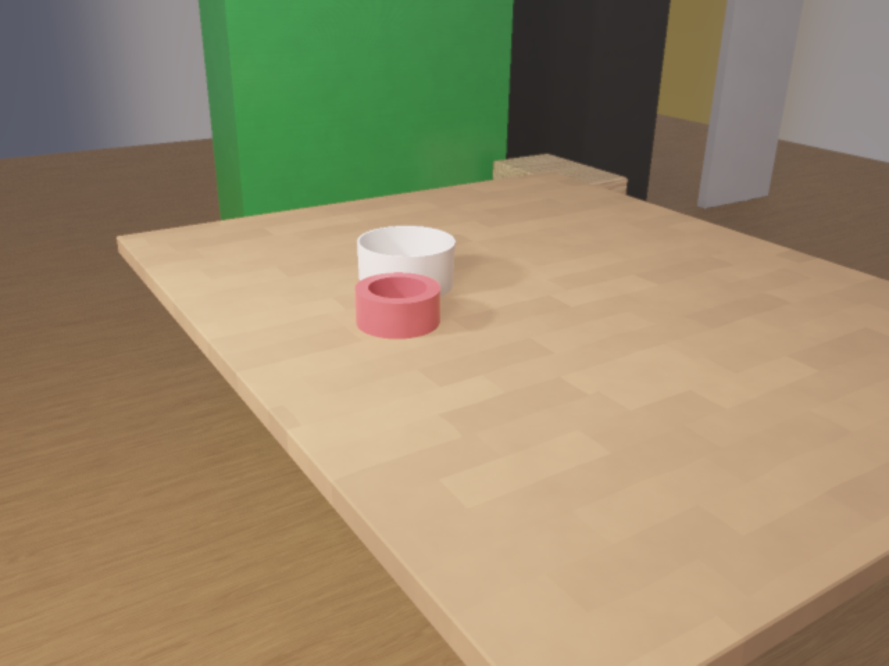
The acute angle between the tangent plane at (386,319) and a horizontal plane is 90°.
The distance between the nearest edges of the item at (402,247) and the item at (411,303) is 10 mm.
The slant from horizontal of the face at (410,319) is 90°.
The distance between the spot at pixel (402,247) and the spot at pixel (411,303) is 251 mm.
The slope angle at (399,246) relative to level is 89°.
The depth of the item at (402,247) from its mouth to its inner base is 64 mm.
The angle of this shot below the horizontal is 25°.
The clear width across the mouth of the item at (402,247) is 134 mm.
